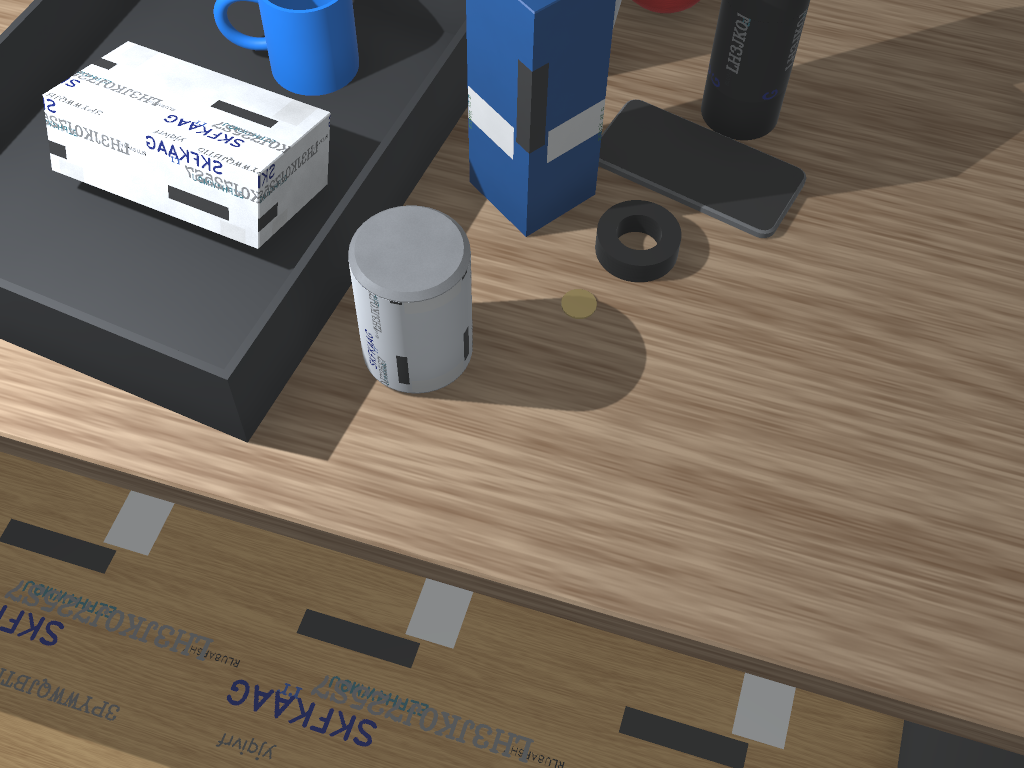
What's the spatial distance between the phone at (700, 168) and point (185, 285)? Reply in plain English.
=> distance from the phone at (700, 168) to point (185, 285) is roughly 382 mm
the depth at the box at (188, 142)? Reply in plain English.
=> From the viewpoint of this photo, the box at (188, 142) is 838 mm away.
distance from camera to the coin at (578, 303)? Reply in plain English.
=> The camera sees the coin at (578, 303) at a depth of 876 mm.
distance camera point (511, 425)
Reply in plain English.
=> As far as I can tell, point (511, 425) is 825 mm from the camera.
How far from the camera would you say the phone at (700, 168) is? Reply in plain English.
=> The camera sees the phone at (700, 168) at a depth of 937 mm.
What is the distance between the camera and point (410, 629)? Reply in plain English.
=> From the viewpoint of this photo, point (410, 629) is 1468 mm away.
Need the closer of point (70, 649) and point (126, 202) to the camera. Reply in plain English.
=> In this photo, of point (70, 649) and point (126, 202), the one closer to the camera is point (126, 202).
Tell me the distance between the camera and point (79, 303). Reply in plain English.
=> Relative to the camera, point (79, 303) sits at a depth of 869 mm.
